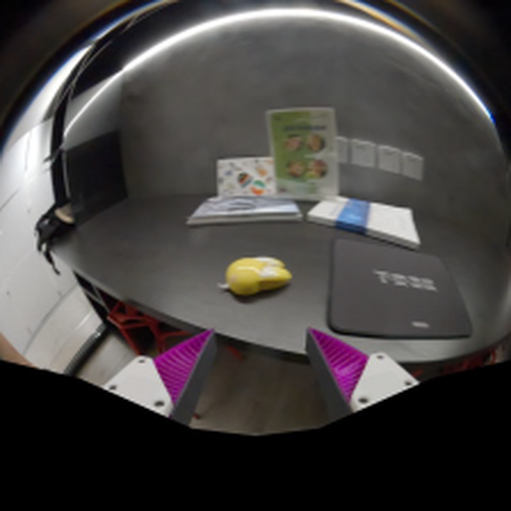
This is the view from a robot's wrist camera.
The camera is 199 mm above the tabletop.
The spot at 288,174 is 95 mm above the tabletop.
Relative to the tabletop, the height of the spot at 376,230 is 20 mm.
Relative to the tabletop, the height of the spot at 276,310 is 0 mm.
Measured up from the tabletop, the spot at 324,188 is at 59 mm.
